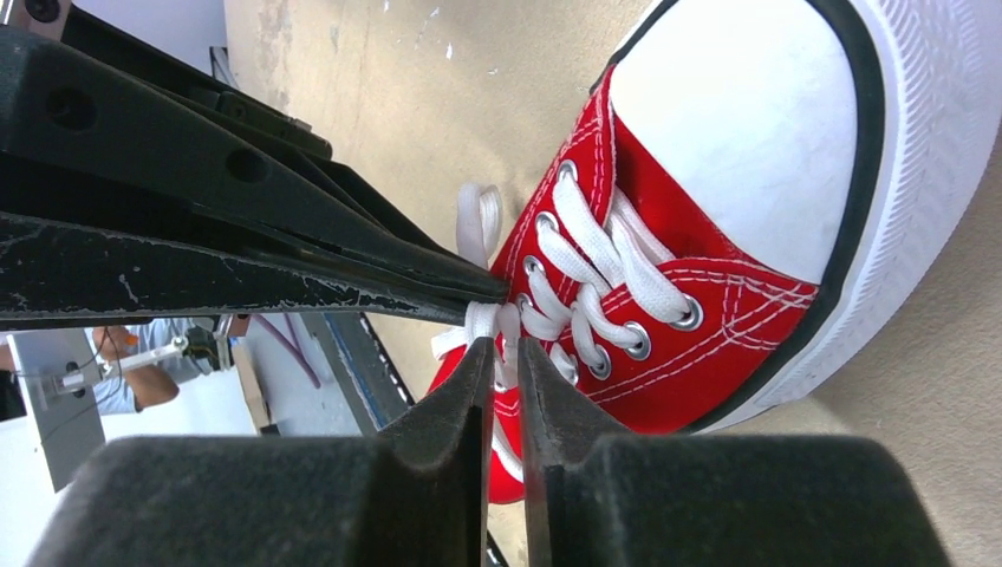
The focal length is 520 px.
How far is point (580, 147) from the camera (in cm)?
12.8
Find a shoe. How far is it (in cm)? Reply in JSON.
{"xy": [742, 213], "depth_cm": 9.8}
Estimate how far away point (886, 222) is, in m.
0.084
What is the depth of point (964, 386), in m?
0.111
